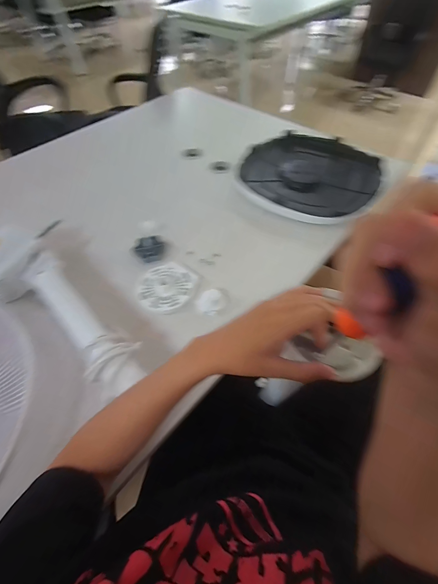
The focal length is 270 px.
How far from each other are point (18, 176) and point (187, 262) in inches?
31.82

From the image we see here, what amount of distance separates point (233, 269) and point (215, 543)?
46.5 cm

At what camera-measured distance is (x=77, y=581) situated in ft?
0.775

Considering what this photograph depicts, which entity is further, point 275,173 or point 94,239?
point 275,173

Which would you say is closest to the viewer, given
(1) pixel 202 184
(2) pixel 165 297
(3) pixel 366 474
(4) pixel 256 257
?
(3) pixel 366 474

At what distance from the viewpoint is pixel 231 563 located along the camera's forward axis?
27.5 cm

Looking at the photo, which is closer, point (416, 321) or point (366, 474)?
point (416, 321)

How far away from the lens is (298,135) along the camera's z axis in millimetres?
915

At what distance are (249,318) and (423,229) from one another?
20.4 cm

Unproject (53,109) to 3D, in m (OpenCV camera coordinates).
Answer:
(-1.230, -1.363, 2.062)

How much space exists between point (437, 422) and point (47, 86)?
2.754 meters

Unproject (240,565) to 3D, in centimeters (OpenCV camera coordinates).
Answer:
(2.2, 27.8, 27.2)

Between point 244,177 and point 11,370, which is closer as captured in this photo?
point 11,370

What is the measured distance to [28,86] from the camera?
6.130 feet

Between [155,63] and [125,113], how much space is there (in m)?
0.522

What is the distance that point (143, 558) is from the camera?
23.7cm

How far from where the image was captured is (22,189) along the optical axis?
1.010 m

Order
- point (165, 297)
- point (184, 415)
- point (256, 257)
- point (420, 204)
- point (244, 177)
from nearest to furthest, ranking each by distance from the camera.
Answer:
point (420, 204)
point (184, 415)
point (165, 297)
point (256, 257)
point (244, 177)

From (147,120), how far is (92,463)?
4.718 feet

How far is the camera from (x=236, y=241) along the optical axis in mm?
682

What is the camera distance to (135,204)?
77.6 cm

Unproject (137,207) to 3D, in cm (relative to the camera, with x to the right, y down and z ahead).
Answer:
(-23.2, -24.0, 78.0)

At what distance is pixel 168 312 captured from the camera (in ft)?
1.796
